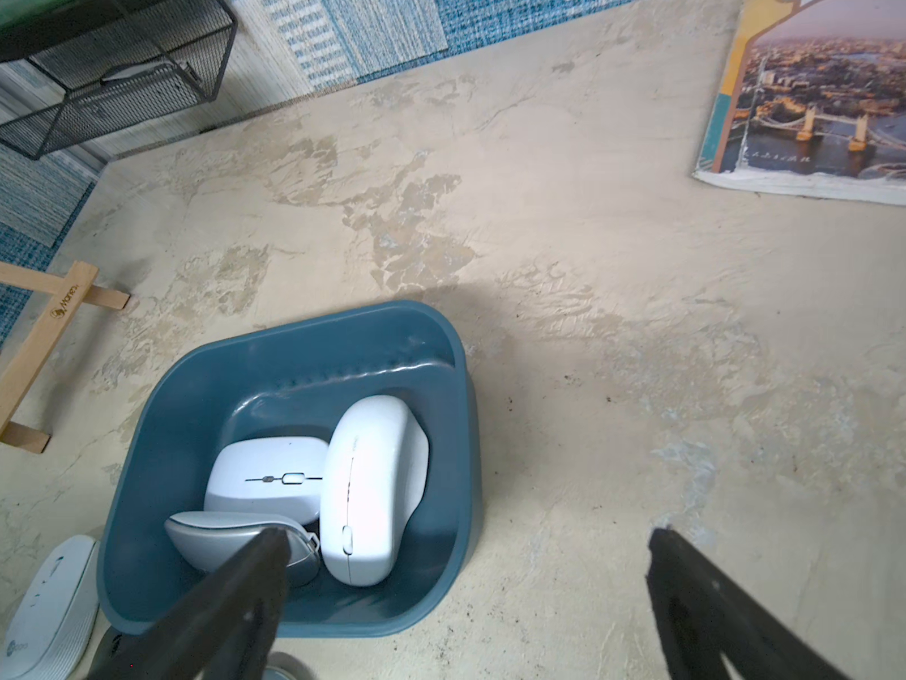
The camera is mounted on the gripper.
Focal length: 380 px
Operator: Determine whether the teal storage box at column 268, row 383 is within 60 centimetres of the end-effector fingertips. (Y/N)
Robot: Y
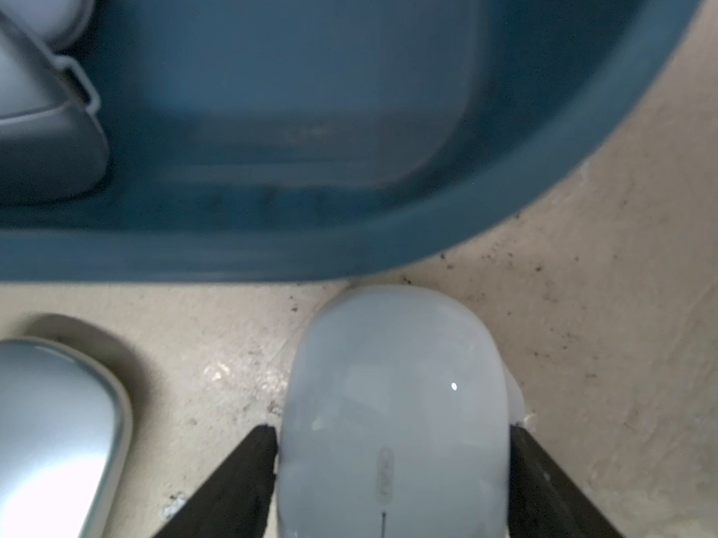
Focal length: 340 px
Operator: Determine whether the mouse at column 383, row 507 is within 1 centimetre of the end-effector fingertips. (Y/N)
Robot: N
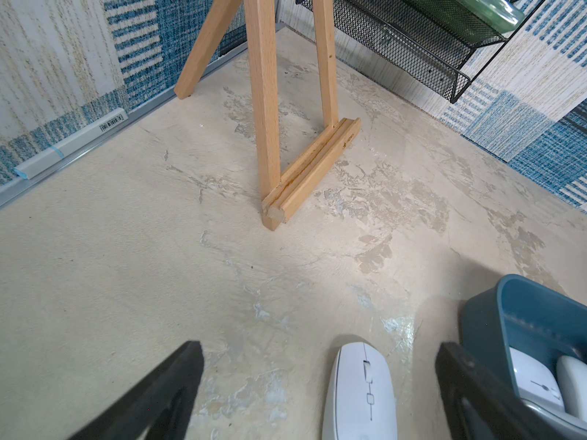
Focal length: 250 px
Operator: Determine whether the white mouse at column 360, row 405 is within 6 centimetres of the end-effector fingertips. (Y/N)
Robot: N
